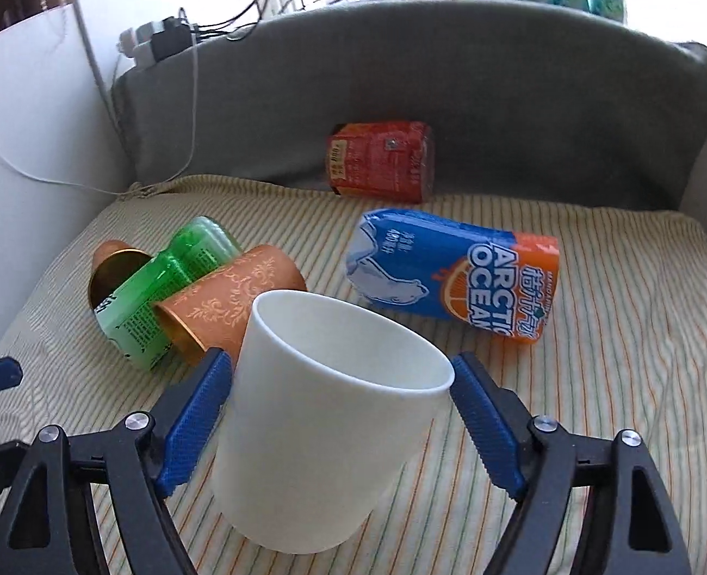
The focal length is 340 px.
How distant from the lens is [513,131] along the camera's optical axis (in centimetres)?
28.1

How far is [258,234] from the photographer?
12.34 inches

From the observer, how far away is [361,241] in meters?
0.196

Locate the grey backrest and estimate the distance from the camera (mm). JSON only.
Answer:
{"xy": [444, 86], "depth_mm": 273}

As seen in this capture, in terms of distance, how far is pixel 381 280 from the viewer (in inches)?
7.52

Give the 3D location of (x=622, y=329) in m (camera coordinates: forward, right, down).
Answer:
(0.177, 0.187, 0.032)

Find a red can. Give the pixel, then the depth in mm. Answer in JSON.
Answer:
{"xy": [377, 161], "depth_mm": 287}

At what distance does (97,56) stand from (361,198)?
1.760 feet

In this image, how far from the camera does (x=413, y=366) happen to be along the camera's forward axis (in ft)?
0.411

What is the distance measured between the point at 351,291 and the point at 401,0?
0.280 m

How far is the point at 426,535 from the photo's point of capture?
4.94 inches

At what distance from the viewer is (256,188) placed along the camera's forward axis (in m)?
0.390

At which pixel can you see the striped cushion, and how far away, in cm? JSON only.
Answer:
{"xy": [607, 411], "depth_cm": 14.5}

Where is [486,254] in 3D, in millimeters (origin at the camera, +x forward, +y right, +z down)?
(169, 71, -17)

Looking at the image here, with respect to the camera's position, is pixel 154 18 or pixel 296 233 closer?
pixel 296 233

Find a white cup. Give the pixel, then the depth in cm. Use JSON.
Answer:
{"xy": [323, 421], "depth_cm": 8.1}

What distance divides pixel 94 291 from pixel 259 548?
218 mm

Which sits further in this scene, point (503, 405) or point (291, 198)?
point (291, 198)

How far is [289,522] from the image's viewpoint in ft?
0.309

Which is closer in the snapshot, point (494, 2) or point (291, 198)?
point (494, 2)

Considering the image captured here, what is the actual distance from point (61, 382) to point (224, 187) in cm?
31.2
